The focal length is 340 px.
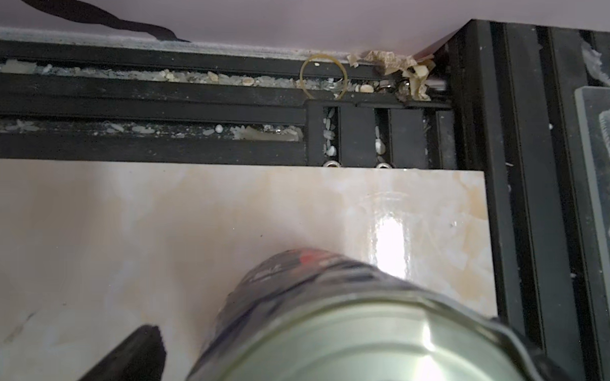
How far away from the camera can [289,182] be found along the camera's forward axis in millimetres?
162

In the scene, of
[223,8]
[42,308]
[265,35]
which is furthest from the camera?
[265,35]

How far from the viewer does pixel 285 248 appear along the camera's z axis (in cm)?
15.9

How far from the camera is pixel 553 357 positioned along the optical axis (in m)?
0.17

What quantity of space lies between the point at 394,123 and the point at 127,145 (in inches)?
5.52

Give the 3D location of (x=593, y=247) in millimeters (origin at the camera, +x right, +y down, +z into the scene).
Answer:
(150, 27, 175)

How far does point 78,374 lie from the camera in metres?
0.15

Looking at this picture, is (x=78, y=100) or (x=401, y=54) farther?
(x=401, y=54)

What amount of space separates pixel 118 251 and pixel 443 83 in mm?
199

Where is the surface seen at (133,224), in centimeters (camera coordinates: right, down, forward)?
(-7.3, 1.2, 15.2)

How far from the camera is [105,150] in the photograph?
17.0cm

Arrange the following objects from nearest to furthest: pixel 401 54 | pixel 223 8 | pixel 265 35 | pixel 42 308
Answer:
pixel 42 308 → pixel 223 8 → pixel 265 35 → pixel 401 54

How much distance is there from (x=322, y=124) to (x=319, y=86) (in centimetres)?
4.4

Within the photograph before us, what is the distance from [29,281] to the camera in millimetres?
147

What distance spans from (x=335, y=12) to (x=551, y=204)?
0.15m

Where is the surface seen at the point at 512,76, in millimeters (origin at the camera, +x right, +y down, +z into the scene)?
(117, -60, 181)

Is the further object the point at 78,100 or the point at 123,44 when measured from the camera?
the point at 123,44

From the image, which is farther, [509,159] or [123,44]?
[123,44]

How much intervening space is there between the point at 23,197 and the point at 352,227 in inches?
5.53

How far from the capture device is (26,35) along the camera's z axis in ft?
0.64

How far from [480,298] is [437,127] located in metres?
0.09

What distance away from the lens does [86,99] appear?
17.2 cm

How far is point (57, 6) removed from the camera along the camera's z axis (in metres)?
0.17
